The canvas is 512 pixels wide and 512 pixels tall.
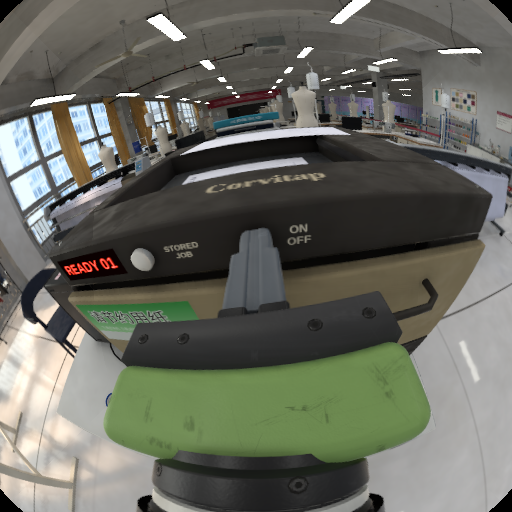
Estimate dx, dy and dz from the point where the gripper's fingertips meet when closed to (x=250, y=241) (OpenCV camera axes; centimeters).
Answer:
(-0.5, -0.2, -2.1)

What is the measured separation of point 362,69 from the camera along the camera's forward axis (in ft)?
20.450

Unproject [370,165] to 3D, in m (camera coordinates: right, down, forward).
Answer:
(0.127, -0.100, 0.192)

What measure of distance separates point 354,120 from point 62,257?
472.3 centimetres

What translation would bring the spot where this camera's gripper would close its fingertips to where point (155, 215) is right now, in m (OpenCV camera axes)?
(-0.090, -0.028, 0.012)

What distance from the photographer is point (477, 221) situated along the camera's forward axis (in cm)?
14.2

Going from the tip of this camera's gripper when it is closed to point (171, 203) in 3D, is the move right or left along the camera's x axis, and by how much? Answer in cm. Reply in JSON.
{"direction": "left", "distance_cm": 8.1}

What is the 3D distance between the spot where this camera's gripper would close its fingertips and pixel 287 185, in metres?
0.058

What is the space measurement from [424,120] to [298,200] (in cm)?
1036.8

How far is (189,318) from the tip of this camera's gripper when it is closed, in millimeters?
107

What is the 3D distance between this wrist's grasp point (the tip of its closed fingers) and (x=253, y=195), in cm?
4.1

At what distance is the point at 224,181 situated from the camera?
7.93 inches

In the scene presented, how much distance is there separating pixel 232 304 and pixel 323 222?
100mm

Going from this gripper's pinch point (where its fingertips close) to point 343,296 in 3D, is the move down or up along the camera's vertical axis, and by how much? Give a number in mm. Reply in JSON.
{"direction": "down", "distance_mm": 45}

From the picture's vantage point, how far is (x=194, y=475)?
0.023m

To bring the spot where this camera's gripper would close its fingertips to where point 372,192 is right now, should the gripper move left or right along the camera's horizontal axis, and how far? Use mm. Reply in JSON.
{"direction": "right", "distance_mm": 87}

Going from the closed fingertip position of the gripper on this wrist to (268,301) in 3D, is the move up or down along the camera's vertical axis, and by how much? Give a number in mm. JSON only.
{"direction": "down", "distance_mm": 26}

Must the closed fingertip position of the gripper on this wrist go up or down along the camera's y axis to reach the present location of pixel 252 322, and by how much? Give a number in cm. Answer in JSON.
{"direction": "down", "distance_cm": 2.9}

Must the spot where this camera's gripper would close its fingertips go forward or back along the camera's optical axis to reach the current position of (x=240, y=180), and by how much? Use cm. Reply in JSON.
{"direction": "forward", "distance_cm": 4.2}

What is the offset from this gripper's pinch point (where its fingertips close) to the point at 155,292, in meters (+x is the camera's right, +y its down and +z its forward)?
(-0.096, 0.041, 0.025)
